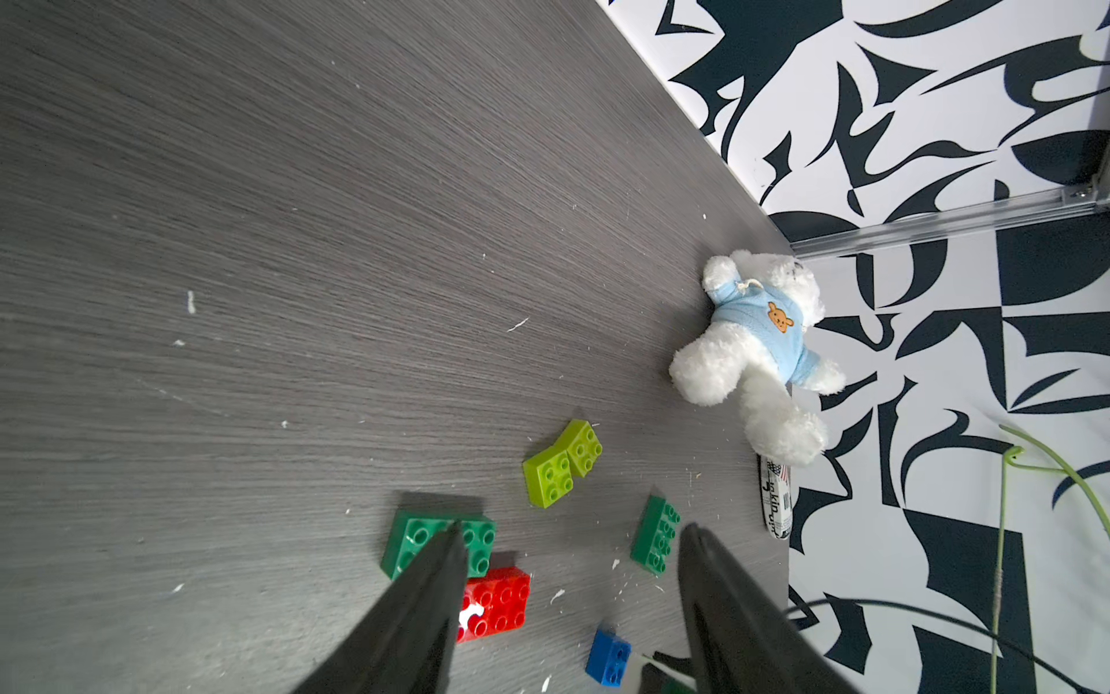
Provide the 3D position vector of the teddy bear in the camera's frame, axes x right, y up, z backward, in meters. (0.221, -0.018, -0.465)
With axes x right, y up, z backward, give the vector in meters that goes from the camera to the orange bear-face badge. (0.264, 0.024, -0.485)
